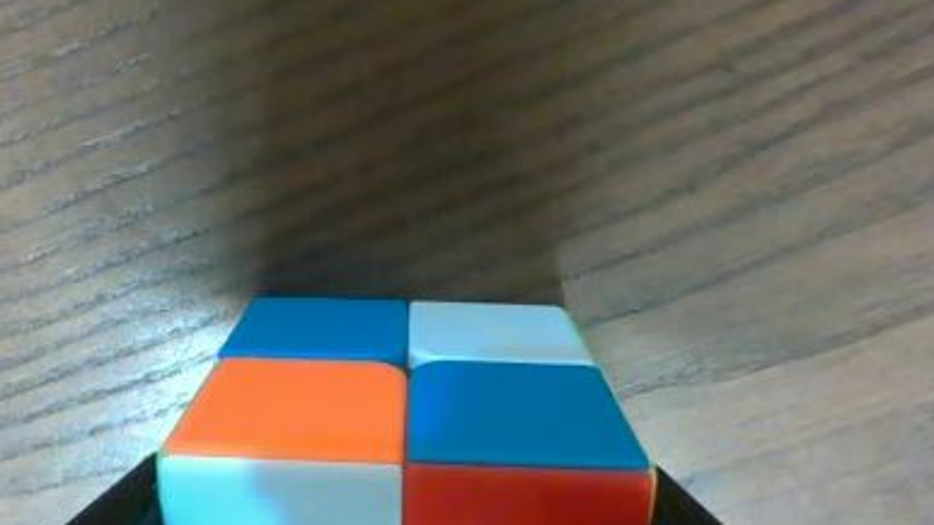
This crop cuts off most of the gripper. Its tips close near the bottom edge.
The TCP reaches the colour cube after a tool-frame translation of 0.1 centimetres to the right, 2.0 centimetres up and 1.4 centimetres back.
